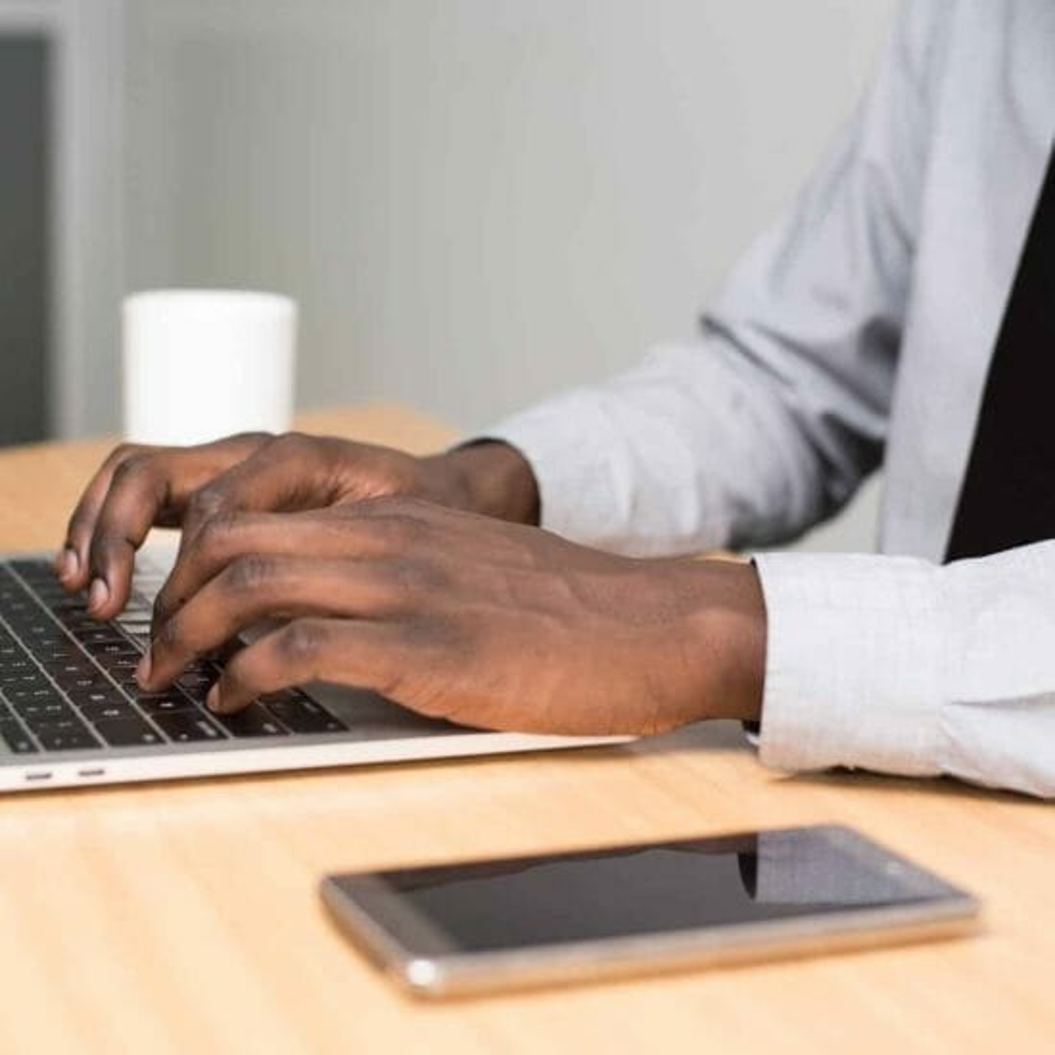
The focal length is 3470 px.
Q1. how wide the shirt cuff at column 850, row 662 is? Answer in inches. Digits only.
A1. 2.5

Q2. Tell me the width of the white mug in the real world. Answer in inches. Digits only.
A2. 2.7

Q3. Longest side of the silver phone frame — how long? Answer in inches. Digits only.
A3. 6.0

Q4. hey which is further back, the smartphone or the white mug
A4. white mug

Q5. how long is the keyboard key at column 302, row 714
Answer in inches. Digits only.
A5. 1.0

Q6. The phone screen length? Answer in inches. Digits only.
A6. 6.1

Q7. how long is the smartphone actually, not in the image
Answer in inches. Digits only.
A7. 6.2

